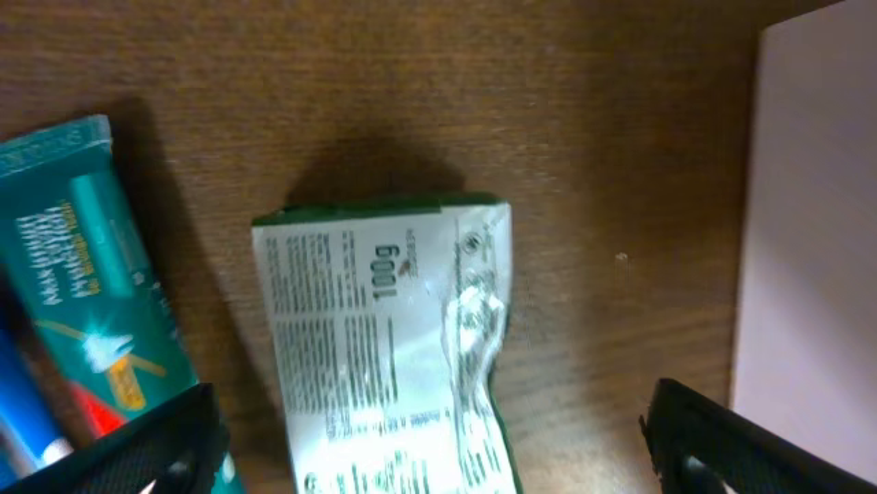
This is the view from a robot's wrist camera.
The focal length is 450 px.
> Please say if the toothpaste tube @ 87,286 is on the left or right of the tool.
Left.
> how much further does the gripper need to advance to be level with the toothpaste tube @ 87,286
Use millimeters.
About 12 mm.
